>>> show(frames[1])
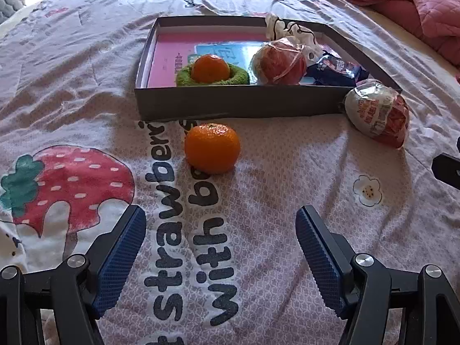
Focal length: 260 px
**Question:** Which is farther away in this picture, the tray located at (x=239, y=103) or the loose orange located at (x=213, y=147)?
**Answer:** the tray

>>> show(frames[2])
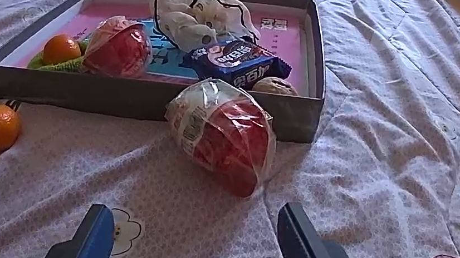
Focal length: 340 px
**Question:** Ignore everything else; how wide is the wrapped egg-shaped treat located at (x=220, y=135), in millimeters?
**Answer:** 68 mm

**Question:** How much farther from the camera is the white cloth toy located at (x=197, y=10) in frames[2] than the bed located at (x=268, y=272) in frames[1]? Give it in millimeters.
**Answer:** 178 mm

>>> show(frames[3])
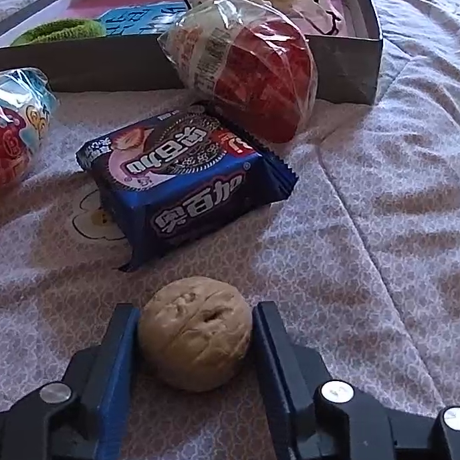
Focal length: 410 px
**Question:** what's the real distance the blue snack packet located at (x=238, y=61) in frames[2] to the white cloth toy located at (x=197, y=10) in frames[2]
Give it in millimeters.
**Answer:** 91 mm

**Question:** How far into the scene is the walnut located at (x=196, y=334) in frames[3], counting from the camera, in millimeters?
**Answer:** 103 mm

